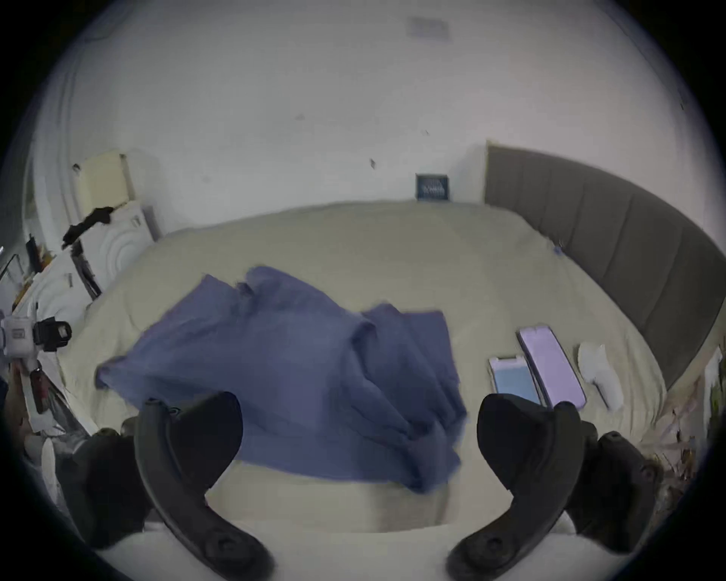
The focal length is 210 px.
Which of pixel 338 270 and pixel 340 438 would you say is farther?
pixel 338 270

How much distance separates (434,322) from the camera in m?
0.34

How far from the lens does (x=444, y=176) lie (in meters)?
0.98

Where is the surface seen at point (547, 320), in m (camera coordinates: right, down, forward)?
(0.349, 0.056, 0.306)

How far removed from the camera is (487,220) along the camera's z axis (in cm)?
67.0

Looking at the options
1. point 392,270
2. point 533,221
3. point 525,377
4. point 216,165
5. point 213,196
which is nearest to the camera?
point 525,377

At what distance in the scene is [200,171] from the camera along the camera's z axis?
906 millimetres

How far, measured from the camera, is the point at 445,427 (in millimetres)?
207

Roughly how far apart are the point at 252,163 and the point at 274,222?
453 millimetres

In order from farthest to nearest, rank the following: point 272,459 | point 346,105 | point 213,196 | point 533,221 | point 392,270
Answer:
point 213,196 > point 346,105 > point 533,221 > point 392,270 > point 272,459

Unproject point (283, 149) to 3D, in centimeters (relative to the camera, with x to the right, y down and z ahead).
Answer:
(-40.2, -71.7, 89.1)

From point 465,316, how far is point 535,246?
382mm

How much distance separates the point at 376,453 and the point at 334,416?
6.7 cm

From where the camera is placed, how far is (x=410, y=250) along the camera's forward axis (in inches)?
21.03

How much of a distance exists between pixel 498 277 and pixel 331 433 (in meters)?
0.44

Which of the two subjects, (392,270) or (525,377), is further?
(392,270)

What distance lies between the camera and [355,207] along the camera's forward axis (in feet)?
2.96

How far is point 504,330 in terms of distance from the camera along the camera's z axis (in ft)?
1.03

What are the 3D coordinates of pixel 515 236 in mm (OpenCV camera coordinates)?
(466, -165, 536)

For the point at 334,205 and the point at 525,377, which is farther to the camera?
the point at 334,205

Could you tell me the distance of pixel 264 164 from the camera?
93.2 centimetres

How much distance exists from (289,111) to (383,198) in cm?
68.1

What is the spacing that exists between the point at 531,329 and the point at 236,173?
1.39m
